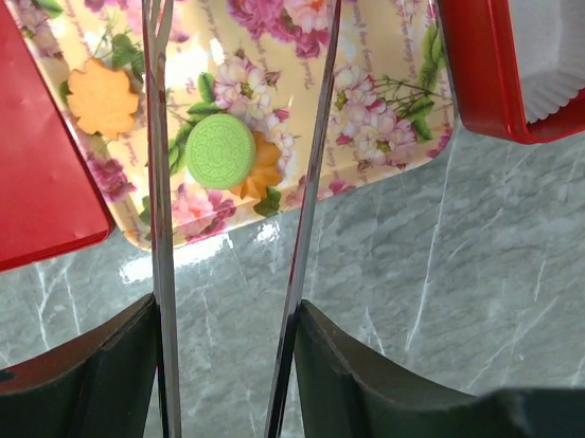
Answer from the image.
Coming at the green cookie @ (223, 151) from the side opposite the leaf-shaped orange cookie @ (102, 97): is that the right or left in the camera image?
Answer:
Right
If I put my fingers on the right side of the green cookie @ (223, 151), from the camera's view, are they between the green cookie @ (223, 151) and the leaf-shaped orange cookie @ (102, 97)?
Answer:
No
